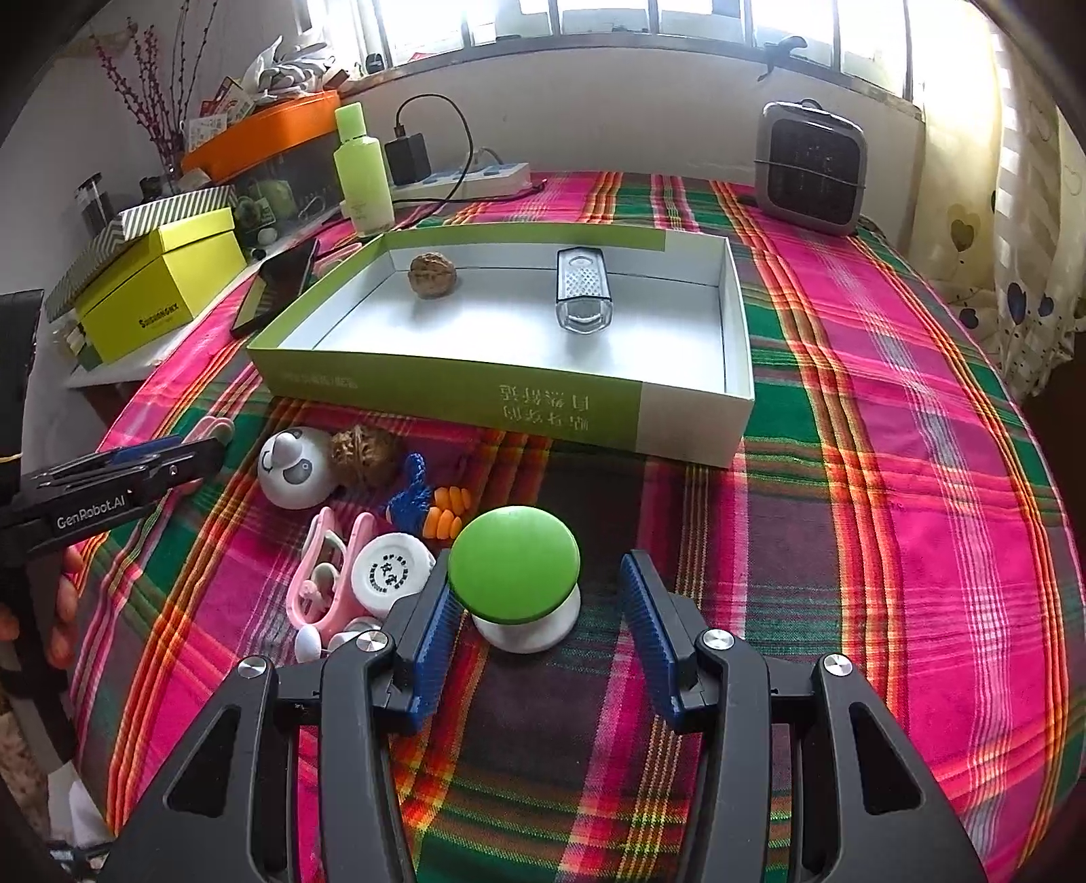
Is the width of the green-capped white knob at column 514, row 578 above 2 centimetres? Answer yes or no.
Yes.

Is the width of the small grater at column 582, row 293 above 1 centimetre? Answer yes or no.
Yes.

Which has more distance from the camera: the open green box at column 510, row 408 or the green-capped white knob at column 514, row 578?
The open green box.

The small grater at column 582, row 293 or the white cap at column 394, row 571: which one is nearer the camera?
The white cap.

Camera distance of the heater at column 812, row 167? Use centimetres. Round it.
26 centimetres.

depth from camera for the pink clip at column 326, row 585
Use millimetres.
119 millimetres.

